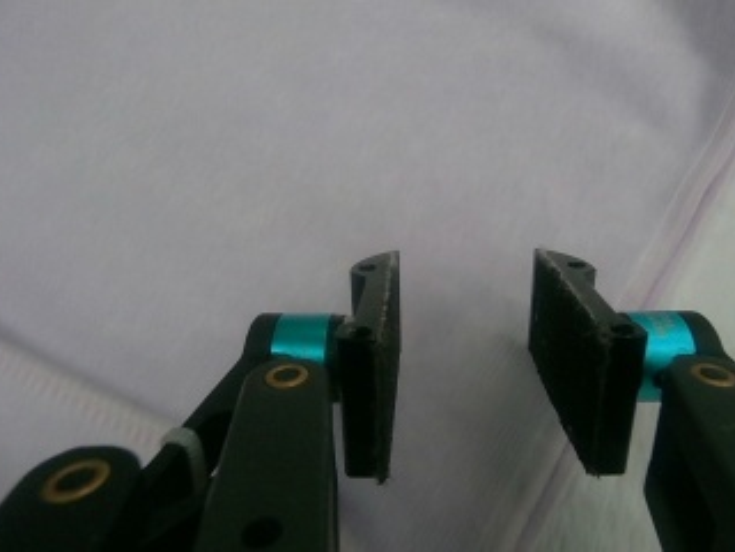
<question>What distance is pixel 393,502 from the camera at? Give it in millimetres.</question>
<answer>about 104 mm</answer>
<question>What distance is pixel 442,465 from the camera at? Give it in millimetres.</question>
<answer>about 106 mm</answer>
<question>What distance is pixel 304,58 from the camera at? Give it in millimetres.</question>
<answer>about 182 mm</answer>
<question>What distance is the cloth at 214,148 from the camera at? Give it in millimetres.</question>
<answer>about 165 mm</answer>
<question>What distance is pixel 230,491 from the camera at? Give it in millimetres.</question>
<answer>about 52 mm</answer>
